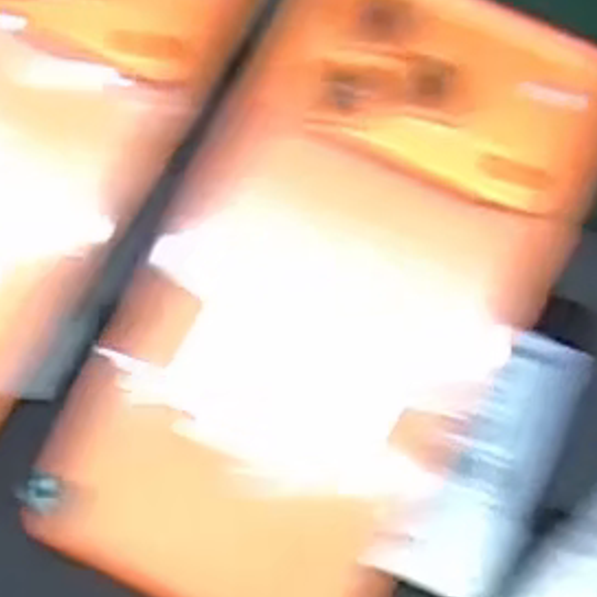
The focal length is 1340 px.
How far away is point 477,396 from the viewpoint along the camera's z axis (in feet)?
1.05

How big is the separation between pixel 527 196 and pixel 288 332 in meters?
0.07

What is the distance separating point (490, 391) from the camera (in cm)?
32.2

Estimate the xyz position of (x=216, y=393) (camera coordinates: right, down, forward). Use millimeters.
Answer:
(-19, 22, 315)

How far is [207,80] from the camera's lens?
1.102ft

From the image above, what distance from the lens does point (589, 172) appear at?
0.33 m

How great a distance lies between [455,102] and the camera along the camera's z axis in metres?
0.33

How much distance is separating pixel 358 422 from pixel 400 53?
8.9cm

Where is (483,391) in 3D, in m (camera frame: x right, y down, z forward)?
(0.043, 0.022, 0.322)

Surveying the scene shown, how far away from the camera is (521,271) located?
32.7 centimetres

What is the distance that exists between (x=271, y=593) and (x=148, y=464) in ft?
0.13

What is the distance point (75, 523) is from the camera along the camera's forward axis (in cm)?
30.2

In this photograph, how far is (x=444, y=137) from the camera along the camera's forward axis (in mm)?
327

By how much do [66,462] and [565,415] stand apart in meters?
0.12

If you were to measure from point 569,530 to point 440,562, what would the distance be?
33mm

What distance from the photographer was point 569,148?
327 millimetres

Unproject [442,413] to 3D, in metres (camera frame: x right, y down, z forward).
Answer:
(0.033, 0.027, 0.318)

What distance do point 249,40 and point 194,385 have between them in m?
0.09
